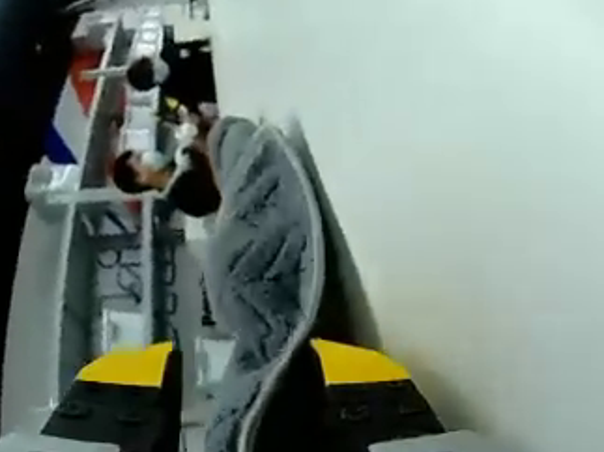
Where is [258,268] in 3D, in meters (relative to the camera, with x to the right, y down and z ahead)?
(-0.020, 0.020, 0.183)

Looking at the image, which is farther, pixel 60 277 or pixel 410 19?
pixel 60 277

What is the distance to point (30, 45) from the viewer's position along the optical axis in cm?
336.5

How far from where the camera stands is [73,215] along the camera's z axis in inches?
98.43

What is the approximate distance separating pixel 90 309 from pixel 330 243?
9.913 ft

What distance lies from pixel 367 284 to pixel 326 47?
9.4 cm

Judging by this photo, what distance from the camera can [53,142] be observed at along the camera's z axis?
3.669 metres

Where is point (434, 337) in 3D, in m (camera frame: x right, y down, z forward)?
(0.034, 0.029, 0.095)

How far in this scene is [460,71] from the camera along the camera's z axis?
0.235 feet

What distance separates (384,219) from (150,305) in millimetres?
2268

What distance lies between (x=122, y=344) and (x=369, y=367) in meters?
2.287

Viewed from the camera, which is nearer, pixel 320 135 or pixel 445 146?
pixel 445 146

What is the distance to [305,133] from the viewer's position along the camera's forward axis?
206mm

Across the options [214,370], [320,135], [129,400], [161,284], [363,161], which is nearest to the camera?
[129,400]

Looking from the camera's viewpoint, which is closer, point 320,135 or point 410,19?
point 410,19

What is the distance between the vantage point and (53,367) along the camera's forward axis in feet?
6.195

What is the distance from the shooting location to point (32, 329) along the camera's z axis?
253.1cm

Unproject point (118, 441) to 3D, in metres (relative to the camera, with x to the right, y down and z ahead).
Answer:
(-0.032, 0.042, 0.061)

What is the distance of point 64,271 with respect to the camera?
7.412ft

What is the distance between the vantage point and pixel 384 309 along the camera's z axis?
0.127 meters

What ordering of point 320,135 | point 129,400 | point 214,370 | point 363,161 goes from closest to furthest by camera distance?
1. point 129,400
2. point 363,161
3. point 320,135
4. point 214,370

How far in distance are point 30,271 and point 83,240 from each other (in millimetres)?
691

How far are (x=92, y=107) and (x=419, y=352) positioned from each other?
3.750 m
